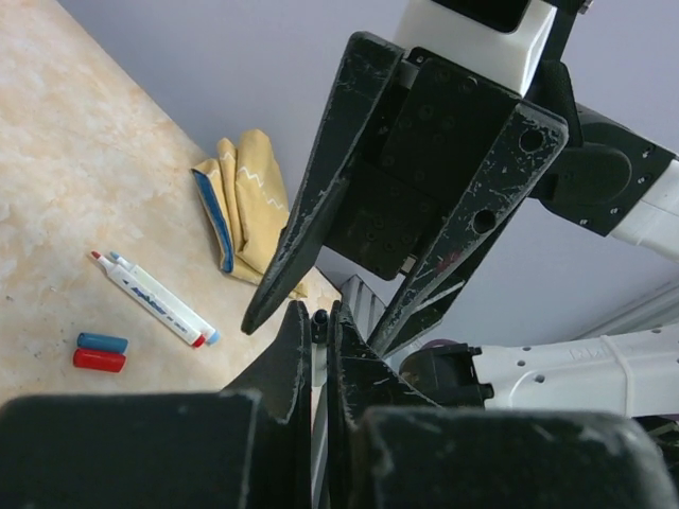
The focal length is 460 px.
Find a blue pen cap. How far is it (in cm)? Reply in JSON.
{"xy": [93, 341], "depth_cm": 30.3}
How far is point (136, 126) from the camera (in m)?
0.50
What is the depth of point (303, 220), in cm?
17.4
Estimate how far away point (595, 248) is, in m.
0.64
